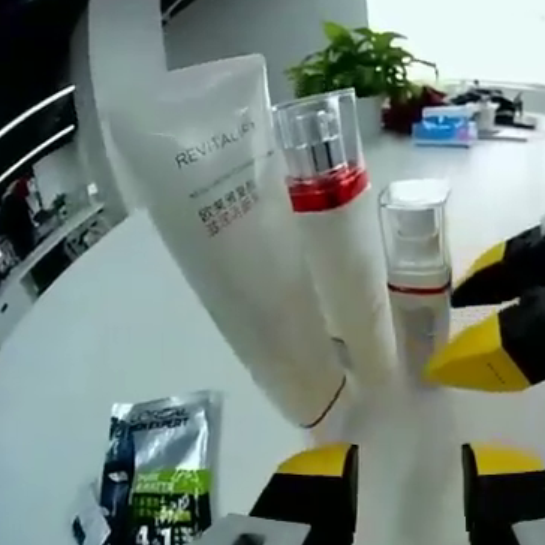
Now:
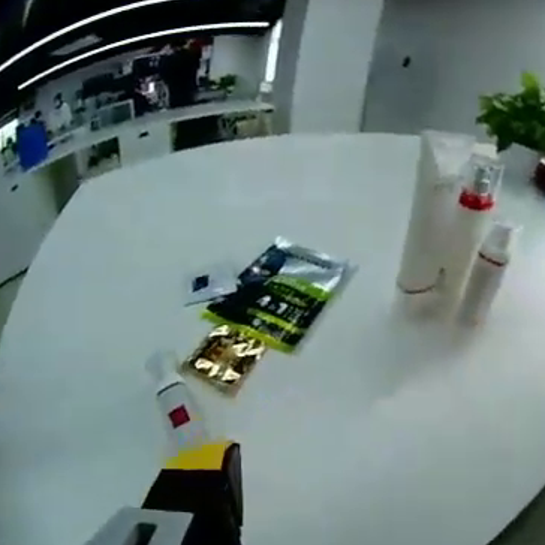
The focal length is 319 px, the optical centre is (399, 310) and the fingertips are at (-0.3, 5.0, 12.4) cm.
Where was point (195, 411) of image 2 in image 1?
out of view
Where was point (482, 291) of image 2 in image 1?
[429, 344]
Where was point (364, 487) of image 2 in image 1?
out of view
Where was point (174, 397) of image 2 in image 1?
out of view
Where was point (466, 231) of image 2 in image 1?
[337, 254]
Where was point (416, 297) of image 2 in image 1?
[329, 416]
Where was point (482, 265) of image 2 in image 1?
[405, 303]
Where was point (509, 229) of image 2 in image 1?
[430, 210]
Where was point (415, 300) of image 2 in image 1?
[330, 421]
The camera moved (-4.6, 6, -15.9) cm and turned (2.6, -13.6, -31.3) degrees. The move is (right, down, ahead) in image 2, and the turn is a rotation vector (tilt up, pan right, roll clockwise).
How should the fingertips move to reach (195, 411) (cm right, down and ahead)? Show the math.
In image 1: out of view, so can't triangulate
Estimated depth ≈ 18.1 cm
Right of the camera ≈ -14.3 cm
Down from the camera ≈ 7.0 cm
From the fingertips = (right, down, depth) - fingertips = (-14.3, 7.0, 18.1) - (-0.3, 5.0, 12.4) = (-14.0, 2.0, 5.7) cm
Between the fingers? no
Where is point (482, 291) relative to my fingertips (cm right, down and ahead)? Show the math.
In image 1: (429, 344)
Lens distortion: small
Corrected for the turn = (429, 344) rotated by (-2.6, 13.6, 31.3) degrees = (477, 392)
Parallax in y = 392 - 291 = 101 px
Pixels from centre = 392 - 310 = 82 px
Depth = (focal length × move down - pixels from centre × move ahead) / parallax = (319 × 6 - 82 × (-15.9)) / 101 = (1914 - (-1303.8)) / 101 = 3217.8 / 101 = 31.9 cm
Right of the camera ≈ 8.5 cm
Down from the camera ≈ -2.0 cm
From the fingertips = (right, down, depth) - fingertips = (8.5, -2.0, 31.9) - (-0.3, 5.0, 12.4) = (8.8, -7.0, 19.5) cm
Between the fingers? no
